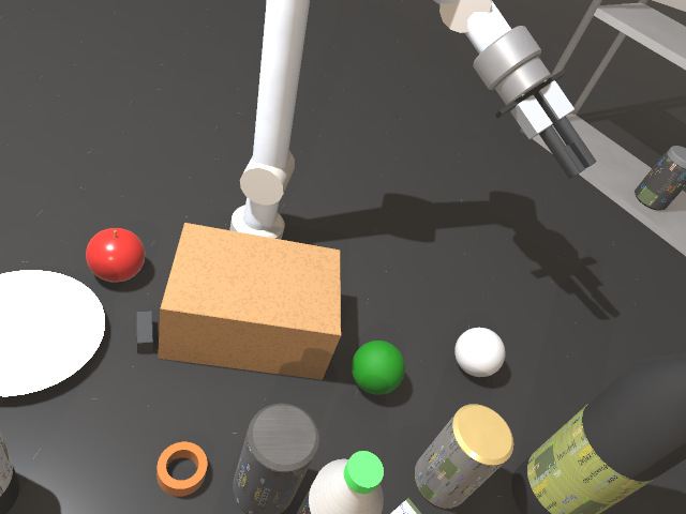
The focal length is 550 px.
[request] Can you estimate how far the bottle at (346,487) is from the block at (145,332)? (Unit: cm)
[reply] Roughly 32.8 centimeters.
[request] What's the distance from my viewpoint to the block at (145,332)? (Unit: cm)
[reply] The depth is 65.5 centimeters.
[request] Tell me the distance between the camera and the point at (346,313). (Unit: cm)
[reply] It's roughly 78.5 centimeters from the lens.
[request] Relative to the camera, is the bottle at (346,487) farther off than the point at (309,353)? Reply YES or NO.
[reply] NO
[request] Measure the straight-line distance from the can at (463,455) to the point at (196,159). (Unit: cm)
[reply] Around 64.6 centimeters.
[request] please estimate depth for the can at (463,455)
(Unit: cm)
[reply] That's 54.7 centimeters.
